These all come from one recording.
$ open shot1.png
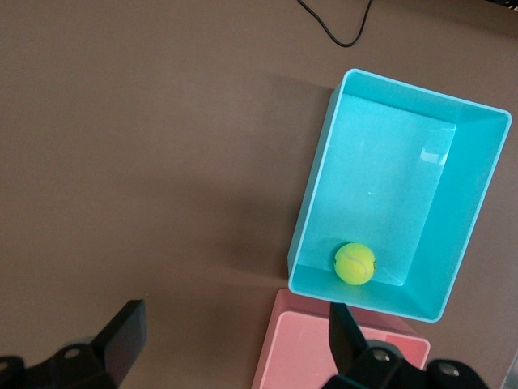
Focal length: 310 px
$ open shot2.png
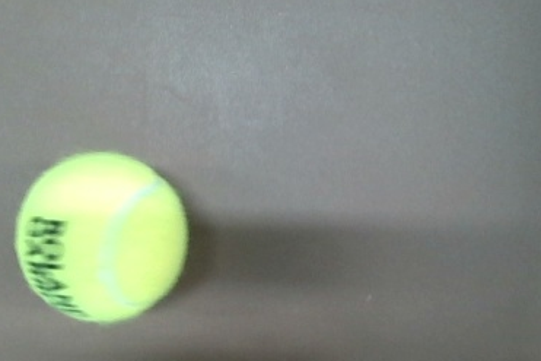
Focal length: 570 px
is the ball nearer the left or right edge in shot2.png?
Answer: Left.
